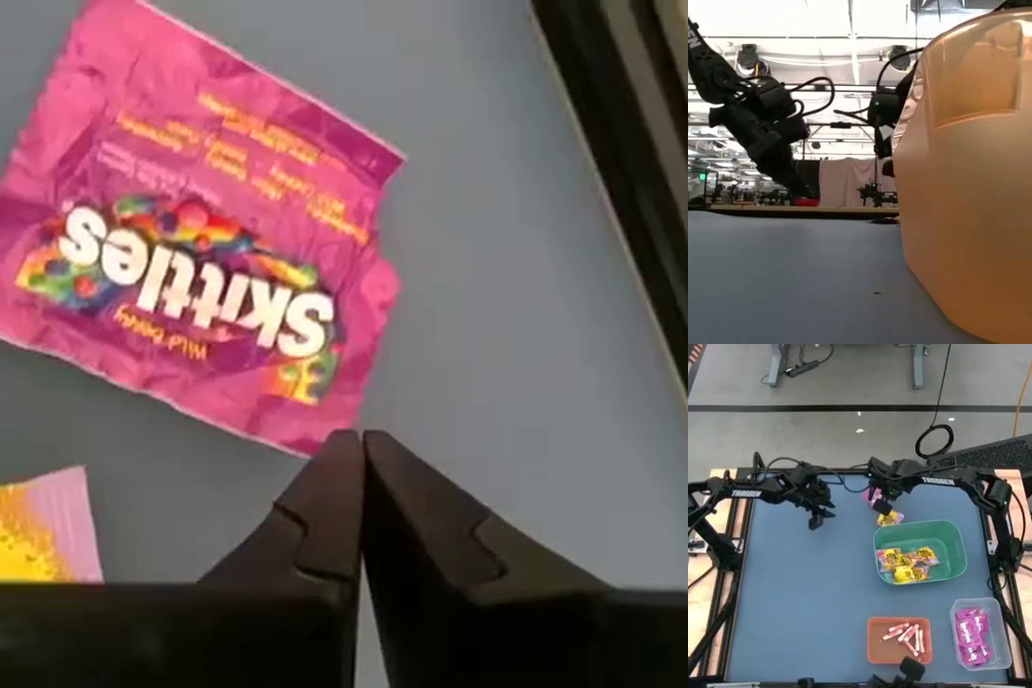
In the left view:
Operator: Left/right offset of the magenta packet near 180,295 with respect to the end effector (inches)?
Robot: left by 1.5
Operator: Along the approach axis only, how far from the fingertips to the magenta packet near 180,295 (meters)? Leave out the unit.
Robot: 0.026
